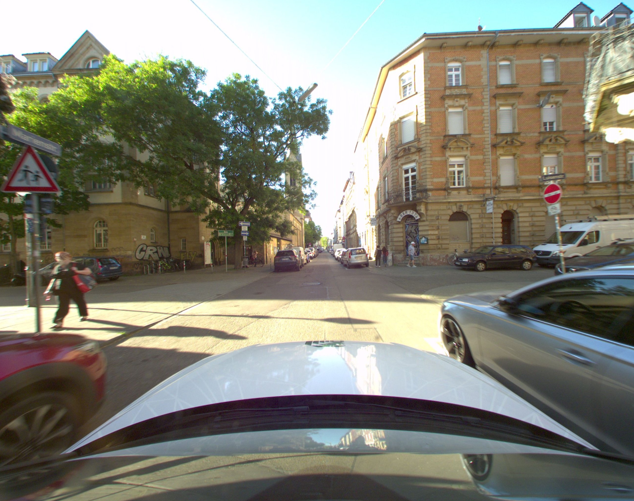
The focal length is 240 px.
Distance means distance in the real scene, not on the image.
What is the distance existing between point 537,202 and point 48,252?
3530cm

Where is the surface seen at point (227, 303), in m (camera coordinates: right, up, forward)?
(-2.62, -1.55, 7.08)

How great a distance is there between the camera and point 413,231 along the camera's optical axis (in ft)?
58.2

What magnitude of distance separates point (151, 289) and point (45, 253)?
1432 cm

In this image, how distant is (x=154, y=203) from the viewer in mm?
20033

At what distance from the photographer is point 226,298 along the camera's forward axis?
26.1 feet

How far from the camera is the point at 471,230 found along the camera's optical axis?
54.5ft

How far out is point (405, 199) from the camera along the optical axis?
18.8 metres

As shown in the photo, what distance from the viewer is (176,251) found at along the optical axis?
21.5 metres

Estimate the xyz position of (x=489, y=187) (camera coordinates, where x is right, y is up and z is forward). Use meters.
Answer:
(12.10, 4.32, 16.42)

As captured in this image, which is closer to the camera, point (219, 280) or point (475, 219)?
point (219, 280)

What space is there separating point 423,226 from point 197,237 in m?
18.7

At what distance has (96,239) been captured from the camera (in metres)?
18.1

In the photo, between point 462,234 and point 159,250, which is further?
point 159,250

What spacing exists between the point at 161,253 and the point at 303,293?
17681 millimetres

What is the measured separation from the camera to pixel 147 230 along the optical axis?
747 inches

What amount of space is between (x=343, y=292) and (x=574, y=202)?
19581 mm

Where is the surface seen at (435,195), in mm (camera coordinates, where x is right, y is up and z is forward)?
(8341, 3824, 16587)

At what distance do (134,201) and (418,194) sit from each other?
20.8 m

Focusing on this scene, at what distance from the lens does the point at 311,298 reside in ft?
23.8

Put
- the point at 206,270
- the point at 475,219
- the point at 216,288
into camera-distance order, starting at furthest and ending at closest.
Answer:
1. the point at 206,270
2. the point at 475,219
3. the point at 216,288

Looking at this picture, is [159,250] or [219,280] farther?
[159,250]

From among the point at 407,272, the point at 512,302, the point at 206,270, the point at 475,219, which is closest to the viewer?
the point at 512,302
